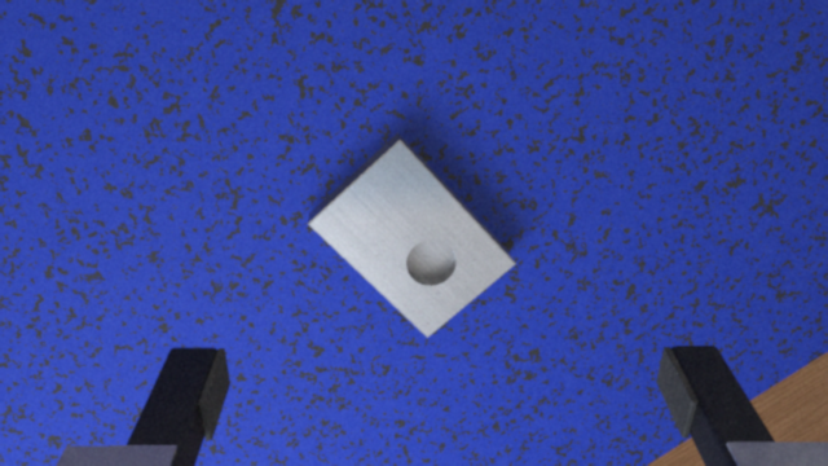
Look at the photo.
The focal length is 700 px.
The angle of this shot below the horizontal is 69 degrees.
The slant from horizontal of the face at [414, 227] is 0 degrees.
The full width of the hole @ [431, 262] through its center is 20 mm.
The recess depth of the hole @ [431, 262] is 7 mm.
